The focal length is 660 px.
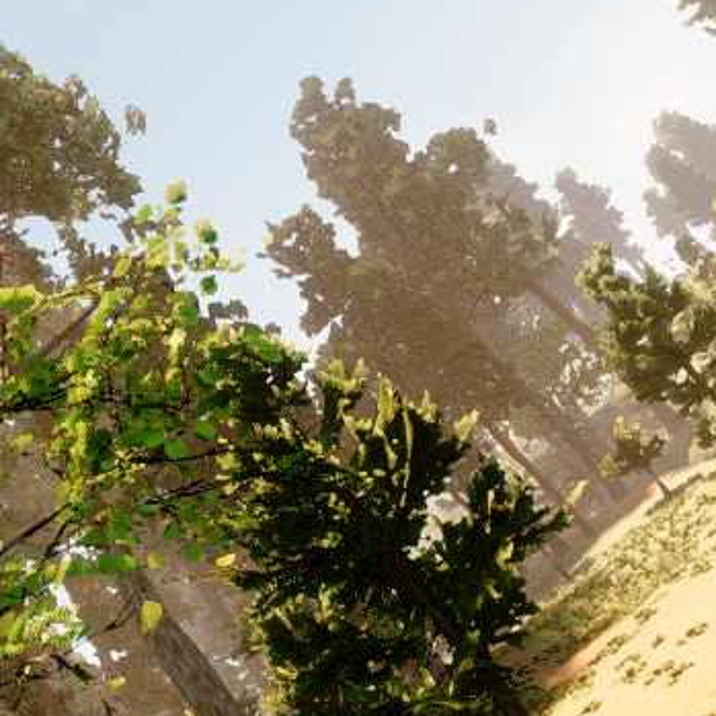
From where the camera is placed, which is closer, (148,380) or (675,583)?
(148,380)

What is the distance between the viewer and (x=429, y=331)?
51.5 meters

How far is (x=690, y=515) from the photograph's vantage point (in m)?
24.3

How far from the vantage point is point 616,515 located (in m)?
44.7

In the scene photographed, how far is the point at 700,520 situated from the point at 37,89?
1392 inches

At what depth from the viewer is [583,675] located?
16022 millimetres

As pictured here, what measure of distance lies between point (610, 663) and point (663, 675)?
3.82 m

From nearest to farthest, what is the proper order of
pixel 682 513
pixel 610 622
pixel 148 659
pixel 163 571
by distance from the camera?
pixel 610 622, pixel 682 513, pixel 148 659, pixel 163 571

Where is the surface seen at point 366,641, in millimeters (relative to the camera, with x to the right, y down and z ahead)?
(136, 3809, 8381)

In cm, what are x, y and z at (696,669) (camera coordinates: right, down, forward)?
(641, 590, 1114)

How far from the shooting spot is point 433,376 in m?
52.6

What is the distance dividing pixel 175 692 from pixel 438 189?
46003 millimetres

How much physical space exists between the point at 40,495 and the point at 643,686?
61.8 meters

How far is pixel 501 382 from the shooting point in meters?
47.7

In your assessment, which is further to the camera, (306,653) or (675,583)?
(675,583)

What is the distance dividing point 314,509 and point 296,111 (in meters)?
73.8

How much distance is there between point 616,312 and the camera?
28.5m

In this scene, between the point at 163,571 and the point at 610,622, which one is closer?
the point at 610,622

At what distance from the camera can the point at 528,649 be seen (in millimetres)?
21971

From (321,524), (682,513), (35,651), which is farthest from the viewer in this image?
(35,651)

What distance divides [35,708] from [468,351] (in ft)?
110

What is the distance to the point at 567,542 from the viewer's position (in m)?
48.2

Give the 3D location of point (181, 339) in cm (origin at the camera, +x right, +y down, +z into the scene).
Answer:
(-179, -13, 718)
